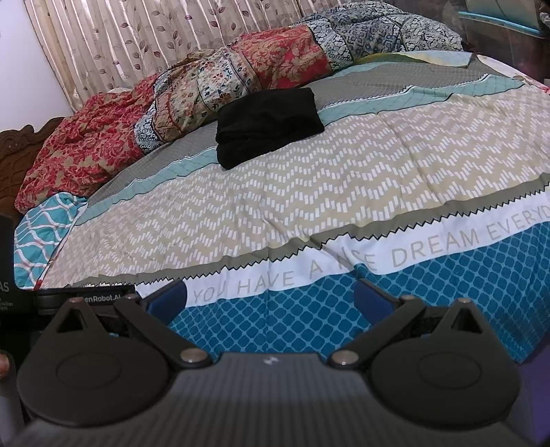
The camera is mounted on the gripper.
The range from the camera to the surface at (445, 126) is 12.5 inches.
The picture puts the surface at (81, 113) at a depth of 36.3 inches.
In camera coordinates, the surface at (490, 259) has a depth of 6.6 inches.
distance from the surface at (81, 113) to the surface at (445, 126) is roughly 55.5 inches
Between the surface at (421, 147) and the surface at (134, 187), the one closer to the camera is the surface at (421, 147).
The surface at (202, 263) appears at a camera distance of 12.9 inches.
The surface at (472, 110) has a depth from the camera of 12.4 inches.
